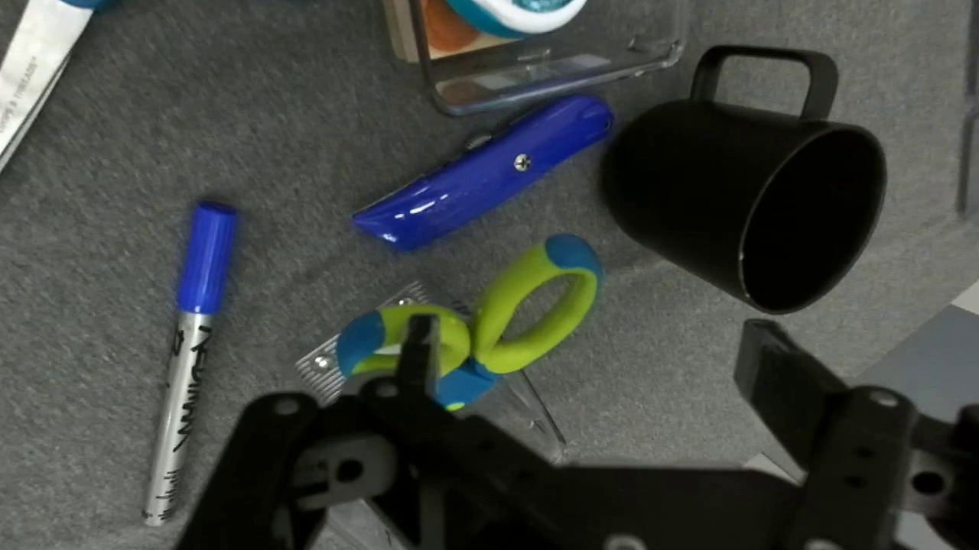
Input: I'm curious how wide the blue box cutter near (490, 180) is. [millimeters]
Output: 30 mm
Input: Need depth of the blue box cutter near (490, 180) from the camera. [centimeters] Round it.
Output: 27 cm
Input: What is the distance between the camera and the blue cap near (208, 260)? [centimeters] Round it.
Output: 23 cm
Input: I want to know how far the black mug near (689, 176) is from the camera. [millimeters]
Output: 250 mm
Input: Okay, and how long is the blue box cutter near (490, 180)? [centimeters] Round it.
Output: 13 cm
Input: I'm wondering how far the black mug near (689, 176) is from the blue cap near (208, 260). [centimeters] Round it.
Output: 21 cm
